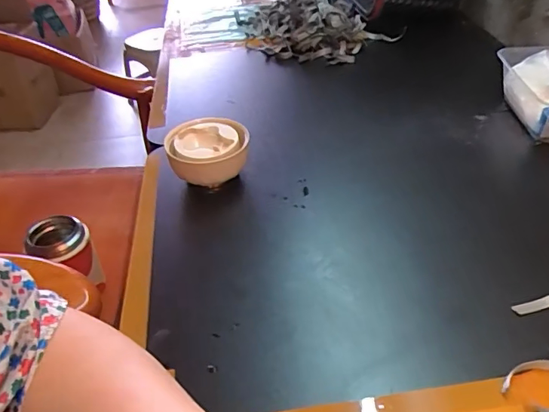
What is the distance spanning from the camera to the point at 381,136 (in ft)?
2.077

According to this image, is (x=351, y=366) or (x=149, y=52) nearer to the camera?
(x=351, y=366)

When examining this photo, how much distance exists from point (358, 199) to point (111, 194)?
2.313 ft

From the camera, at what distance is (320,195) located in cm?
53.1

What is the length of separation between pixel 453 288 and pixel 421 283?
2.8 centimetres

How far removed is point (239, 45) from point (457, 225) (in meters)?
0.586

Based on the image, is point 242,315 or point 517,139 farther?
point 517,139

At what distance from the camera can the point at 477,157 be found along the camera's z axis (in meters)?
0.576

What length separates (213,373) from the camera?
1.210 feet

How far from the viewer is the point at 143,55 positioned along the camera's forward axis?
2.185m

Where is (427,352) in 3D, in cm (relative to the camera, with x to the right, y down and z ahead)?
(11.9, 11.3, 36.8)

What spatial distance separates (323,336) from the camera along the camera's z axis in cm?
38.8

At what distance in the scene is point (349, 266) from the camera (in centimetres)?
44.1

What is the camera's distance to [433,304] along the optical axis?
15.87 inches

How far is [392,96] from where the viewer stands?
73.3cm

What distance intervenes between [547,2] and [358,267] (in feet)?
1.894

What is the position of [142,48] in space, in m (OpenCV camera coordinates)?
(-0.595, -0.710, 2.215)

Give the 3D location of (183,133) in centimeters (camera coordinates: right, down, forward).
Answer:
(-10.4, -8.3, 56.3)

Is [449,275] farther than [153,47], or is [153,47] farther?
[153,47]

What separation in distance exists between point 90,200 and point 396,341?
864 mm

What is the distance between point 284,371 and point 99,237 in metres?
0.768

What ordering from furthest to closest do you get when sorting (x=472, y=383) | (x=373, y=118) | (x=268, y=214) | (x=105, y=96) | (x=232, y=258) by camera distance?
(x=105, y=96), (x=373, y=118), (x=268, y=214), (x=232, y=258), (x=472, y=383)

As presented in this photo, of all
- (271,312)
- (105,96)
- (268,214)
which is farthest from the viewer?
(105,96)
